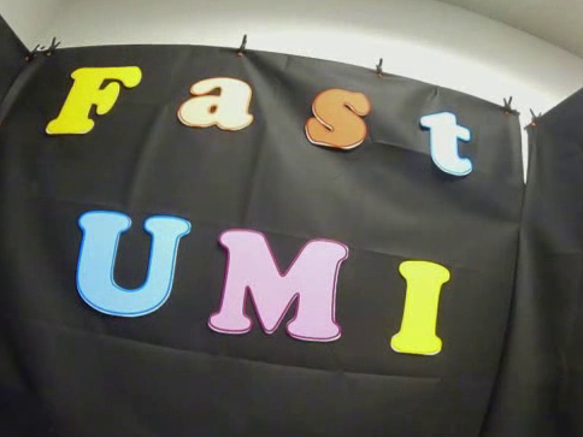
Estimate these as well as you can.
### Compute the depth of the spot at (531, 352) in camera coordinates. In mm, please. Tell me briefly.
It's roughly 932 mm from the lens.

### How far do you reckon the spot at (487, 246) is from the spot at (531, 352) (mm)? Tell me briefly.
Close to 407 mm.

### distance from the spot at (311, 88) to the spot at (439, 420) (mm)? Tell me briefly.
Somewhere around 1253 mm.

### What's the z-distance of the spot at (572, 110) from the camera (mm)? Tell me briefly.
1061 mm or so.

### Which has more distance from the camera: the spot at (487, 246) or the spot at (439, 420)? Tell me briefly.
The spot at (487, 246), it's more distant.

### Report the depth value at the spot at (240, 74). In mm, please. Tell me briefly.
1248 mm from the camera.

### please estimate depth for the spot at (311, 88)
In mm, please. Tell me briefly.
Approximately 1259 mm.

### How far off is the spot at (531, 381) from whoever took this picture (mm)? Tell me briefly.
Looks like 885 mm.

